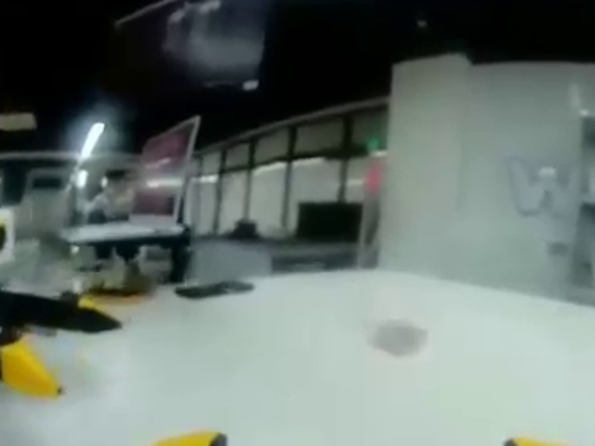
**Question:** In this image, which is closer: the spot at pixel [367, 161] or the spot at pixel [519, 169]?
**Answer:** The spot at pixel [519, 169].

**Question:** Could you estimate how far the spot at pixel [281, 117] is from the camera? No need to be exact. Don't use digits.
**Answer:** Fifteen feet.

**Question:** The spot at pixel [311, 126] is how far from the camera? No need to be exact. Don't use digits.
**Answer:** Fourteen feet.

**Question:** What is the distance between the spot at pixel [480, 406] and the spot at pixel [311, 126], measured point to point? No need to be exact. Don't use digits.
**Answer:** Fourteen feet.

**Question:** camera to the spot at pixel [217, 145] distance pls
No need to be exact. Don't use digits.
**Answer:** Eighteen feet.

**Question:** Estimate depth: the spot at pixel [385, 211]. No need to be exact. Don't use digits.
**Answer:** Ten feet.

